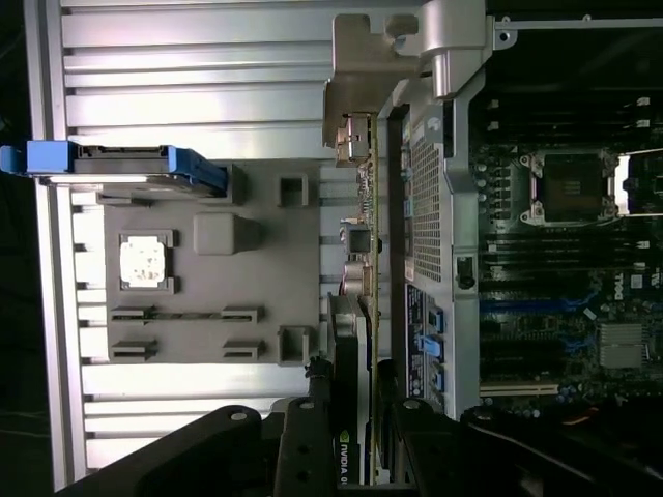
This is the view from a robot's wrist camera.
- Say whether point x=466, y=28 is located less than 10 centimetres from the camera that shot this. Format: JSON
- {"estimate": false}
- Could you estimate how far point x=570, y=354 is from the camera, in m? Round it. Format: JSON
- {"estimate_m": 0.41}
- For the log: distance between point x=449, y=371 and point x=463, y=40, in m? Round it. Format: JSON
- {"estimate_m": 0.21}
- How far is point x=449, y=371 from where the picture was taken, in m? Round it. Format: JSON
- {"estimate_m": 0.26}
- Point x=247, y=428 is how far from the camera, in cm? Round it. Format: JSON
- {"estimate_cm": 10}
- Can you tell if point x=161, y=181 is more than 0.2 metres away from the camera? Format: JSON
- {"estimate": true}
